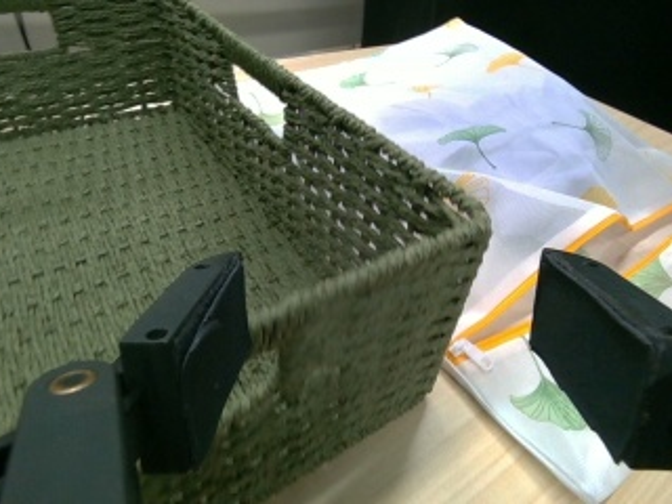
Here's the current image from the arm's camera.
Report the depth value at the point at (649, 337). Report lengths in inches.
About 2.6 in.
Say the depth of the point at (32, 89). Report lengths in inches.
I'd estimate 14.7 in.
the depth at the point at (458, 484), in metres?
I'd estimate 0.211 m.
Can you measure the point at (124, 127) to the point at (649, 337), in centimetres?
My estimate is 43.5 cm.
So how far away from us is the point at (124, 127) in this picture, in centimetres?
41.0 cm, roughly.
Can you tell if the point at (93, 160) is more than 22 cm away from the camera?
yes
